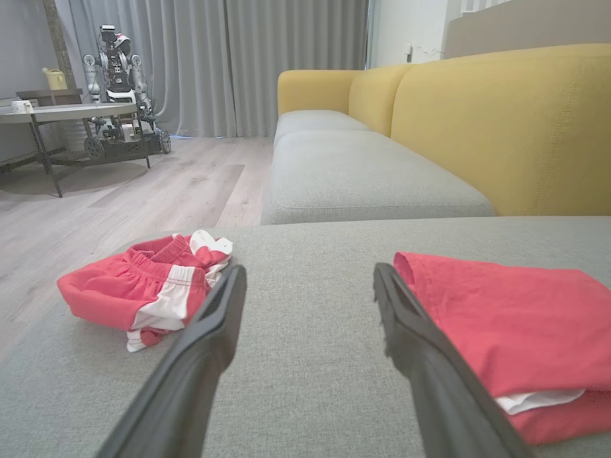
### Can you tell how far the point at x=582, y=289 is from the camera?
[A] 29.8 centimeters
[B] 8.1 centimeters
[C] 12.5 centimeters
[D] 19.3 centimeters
A

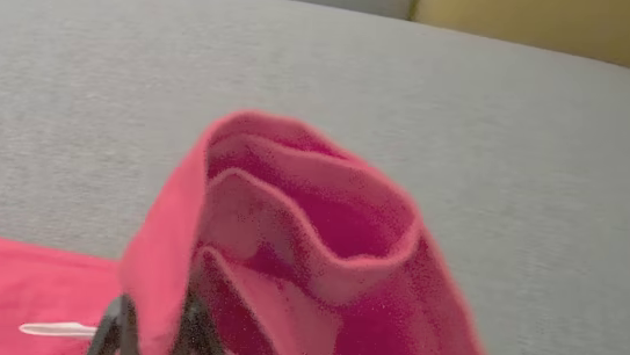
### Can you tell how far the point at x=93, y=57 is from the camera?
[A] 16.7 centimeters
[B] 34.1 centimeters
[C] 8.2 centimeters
B

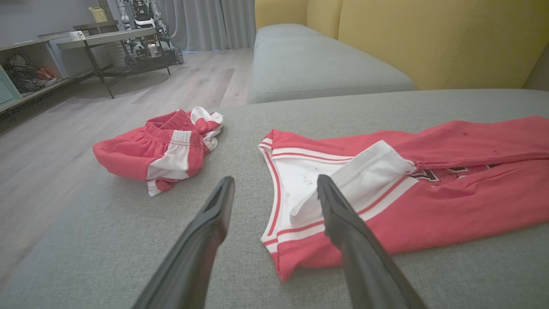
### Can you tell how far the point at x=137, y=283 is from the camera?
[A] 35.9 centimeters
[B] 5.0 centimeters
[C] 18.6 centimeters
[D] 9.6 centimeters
C

